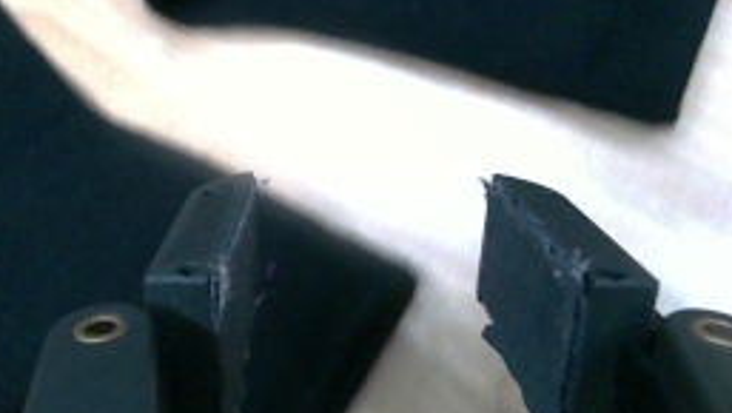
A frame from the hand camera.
Along the camera's viewing axis, the spot at pixel (343, 274) is 12.9 cm out.
Straight-line distance, the spot at pixel (408, 155) to the spot at pixel (380, 217): 1.6 cm.
From where the picture was taken, the spot at pixel (596, 27) is about 14.5 cm away.
Of the spot at pixel (630, 277) and the spot at pixel (351, 89), the more distant from the viewpoint is the spot at pixel (351, 89).
The z-distance from the camera to the spot at pixel (380, 217) is 13.5 cm.
